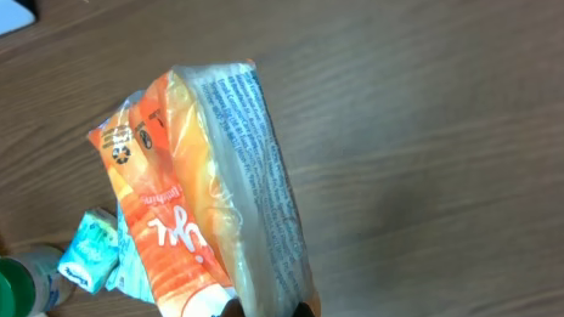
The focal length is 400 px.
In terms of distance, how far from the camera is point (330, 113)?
15.07 inches

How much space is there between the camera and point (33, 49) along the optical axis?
440 millimetres

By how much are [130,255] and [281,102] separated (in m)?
0.209

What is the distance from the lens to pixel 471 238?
0.358 metres

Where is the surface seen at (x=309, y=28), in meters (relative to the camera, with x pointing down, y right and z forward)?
(-0.125, 0.026, 0.387)

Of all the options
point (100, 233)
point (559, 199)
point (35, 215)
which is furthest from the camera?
point (35, 215)

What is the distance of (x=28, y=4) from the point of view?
1.408 feet

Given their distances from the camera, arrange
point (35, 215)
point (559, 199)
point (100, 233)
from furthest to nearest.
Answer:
1. point (35, 215)
2. point (100, 233)
3. point (559, 199)

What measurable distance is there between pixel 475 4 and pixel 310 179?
0.218 metres

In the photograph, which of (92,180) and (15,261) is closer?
(15,261)

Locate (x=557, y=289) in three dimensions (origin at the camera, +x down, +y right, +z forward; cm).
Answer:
(11.7, 24.5, 34.4)

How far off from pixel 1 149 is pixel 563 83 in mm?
578

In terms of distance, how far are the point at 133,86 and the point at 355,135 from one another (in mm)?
237

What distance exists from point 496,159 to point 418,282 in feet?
0.436

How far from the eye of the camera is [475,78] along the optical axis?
36.0cm

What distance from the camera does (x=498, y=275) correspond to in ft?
1.157

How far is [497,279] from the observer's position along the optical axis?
1.157 feet

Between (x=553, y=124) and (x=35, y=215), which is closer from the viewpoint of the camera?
(x=553, y=124)

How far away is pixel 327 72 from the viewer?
384 millimetres

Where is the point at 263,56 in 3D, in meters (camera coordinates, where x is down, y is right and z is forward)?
(-0.100, -0.019, 0.395)

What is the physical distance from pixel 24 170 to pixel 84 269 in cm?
14.2

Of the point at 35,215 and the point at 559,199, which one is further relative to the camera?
the point at 35,215

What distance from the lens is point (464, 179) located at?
36.0cm
